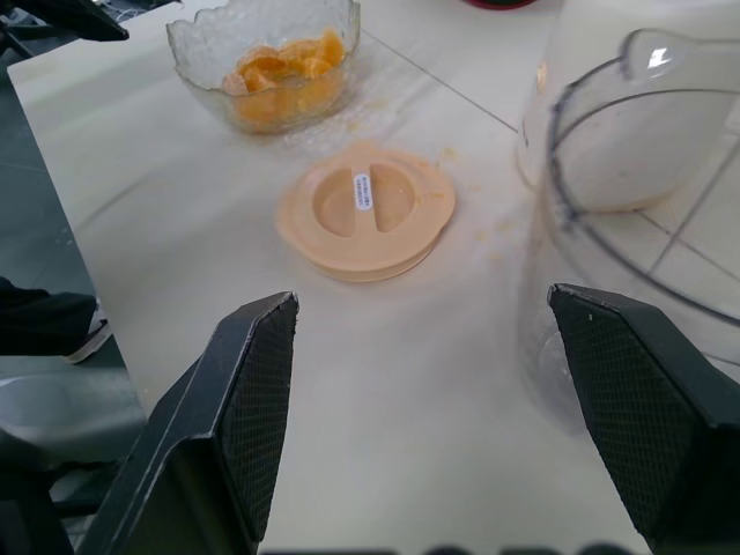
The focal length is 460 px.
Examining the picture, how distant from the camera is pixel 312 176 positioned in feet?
1.231

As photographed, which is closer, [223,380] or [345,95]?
[223,380]

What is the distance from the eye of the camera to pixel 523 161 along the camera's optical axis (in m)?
0.381

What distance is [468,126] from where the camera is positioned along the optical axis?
1.423 feet

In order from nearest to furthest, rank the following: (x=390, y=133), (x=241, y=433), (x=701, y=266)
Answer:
1. (x=241, y=433)
2. (x=701, y=266)
3. (x=390, y=133)

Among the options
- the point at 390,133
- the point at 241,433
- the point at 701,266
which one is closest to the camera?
the point at 241,433

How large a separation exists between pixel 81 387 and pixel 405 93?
436mm

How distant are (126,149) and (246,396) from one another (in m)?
0.473

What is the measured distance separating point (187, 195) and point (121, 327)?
13.3 cm

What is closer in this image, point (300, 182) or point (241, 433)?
point (241, 433)

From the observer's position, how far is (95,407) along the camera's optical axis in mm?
431

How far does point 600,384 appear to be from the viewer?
0.081 meters

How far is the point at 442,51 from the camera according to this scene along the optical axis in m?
0.514

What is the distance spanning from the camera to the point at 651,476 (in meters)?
0.067

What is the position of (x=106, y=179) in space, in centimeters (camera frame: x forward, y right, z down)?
(43.5, -24.8, -9.4)

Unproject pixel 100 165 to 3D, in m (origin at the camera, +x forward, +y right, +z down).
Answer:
(0.449, -0.263, -0.111)

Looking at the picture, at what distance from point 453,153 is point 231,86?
0.760 ft

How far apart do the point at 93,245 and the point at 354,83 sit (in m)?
0.304

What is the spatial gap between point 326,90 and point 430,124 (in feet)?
0.343

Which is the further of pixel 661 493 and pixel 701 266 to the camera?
pixel 701 266

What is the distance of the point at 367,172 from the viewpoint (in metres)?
0.365

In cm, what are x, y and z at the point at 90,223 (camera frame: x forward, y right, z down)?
(40.4, -24.5, -4.8)

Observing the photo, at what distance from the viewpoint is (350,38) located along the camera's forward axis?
1.466 feet
